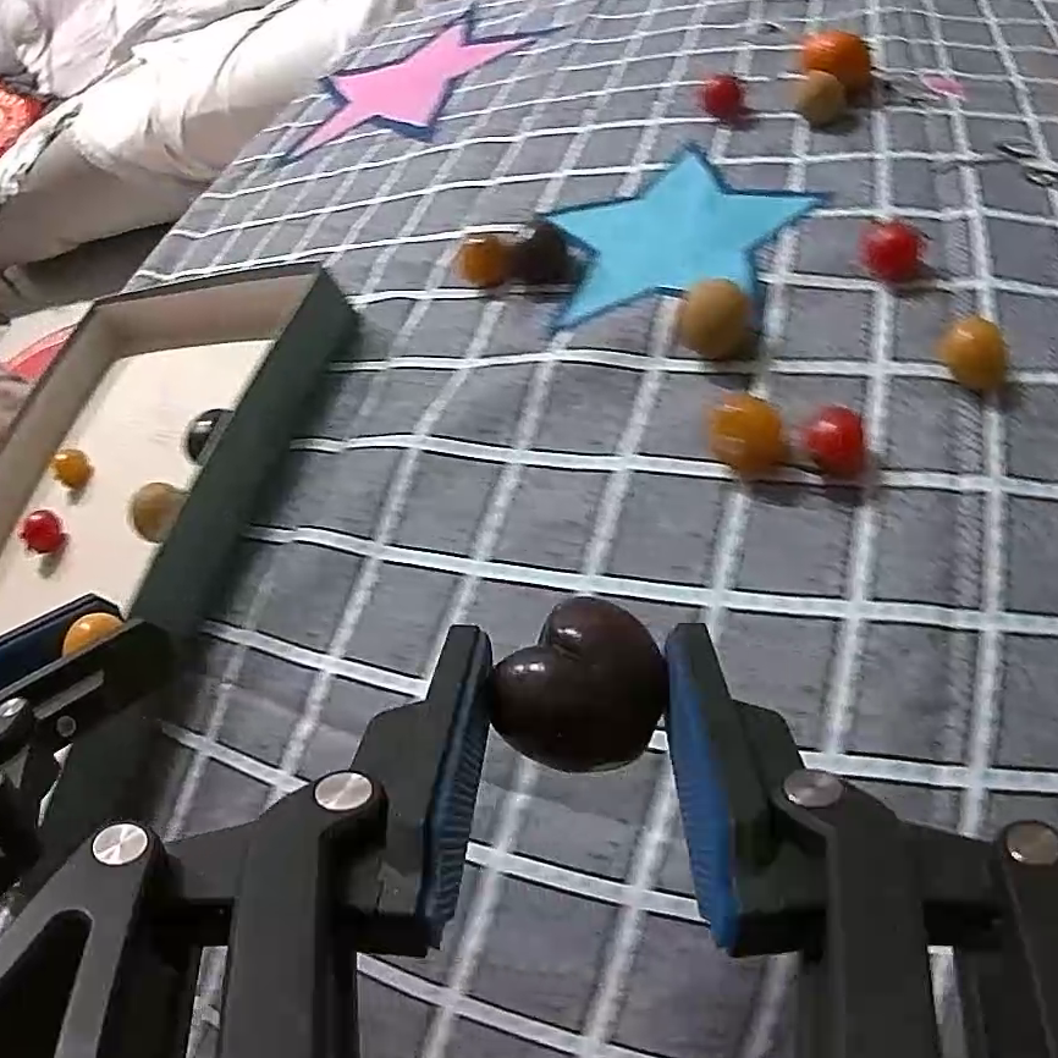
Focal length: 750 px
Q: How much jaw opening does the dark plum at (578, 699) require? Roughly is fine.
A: Around 3 centimeters across.
